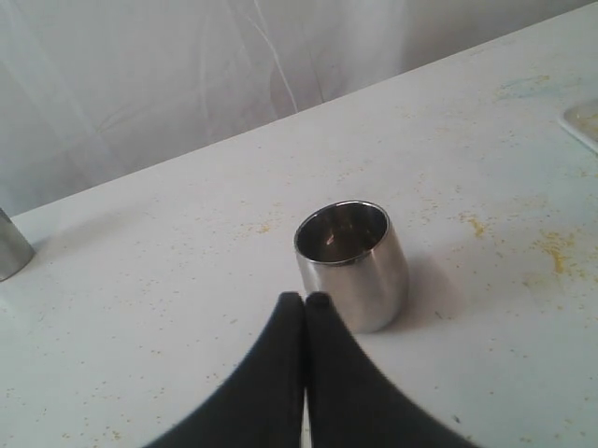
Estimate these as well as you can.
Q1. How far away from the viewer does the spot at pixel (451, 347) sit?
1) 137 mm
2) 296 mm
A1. 2) 296 mm

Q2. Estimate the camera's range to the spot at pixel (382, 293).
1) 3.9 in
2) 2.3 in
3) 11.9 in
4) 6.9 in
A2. 3) 11.9 in

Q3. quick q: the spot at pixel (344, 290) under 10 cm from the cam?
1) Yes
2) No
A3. 2) No

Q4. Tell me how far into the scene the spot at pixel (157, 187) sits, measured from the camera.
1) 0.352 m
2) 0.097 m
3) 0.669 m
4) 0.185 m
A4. 3) 0.669 m

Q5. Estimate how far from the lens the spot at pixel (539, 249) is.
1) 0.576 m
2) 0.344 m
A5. 2) 0.344 m

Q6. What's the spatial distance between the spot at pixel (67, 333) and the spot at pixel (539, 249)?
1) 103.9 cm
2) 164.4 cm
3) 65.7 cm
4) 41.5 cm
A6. 4) 41.5 cm

